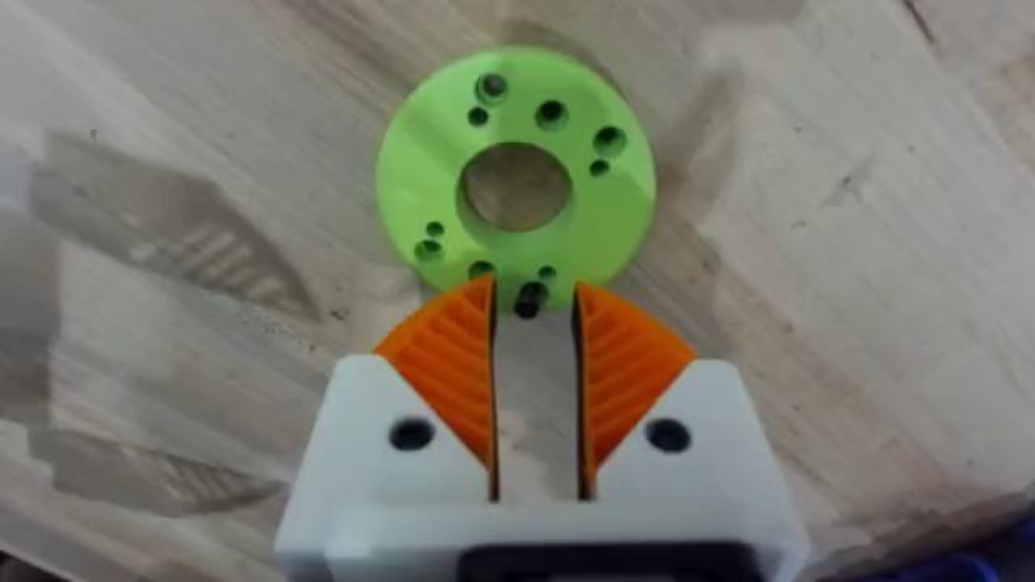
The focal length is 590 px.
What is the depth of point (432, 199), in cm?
20.1
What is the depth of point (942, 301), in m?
0.225
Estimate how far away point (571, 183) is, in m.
0.186
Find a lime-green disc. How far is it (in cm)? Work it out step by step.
Pixel: (519, 96)
Edges: (377, 177), (654, 177)
Size in pixels = 654 - 377 = 277 px
Physical size ≈ 8.6 cm
Distance = focal length * physical size / size in pixels = 590 * 8.6 / 277 = 18.3 cm
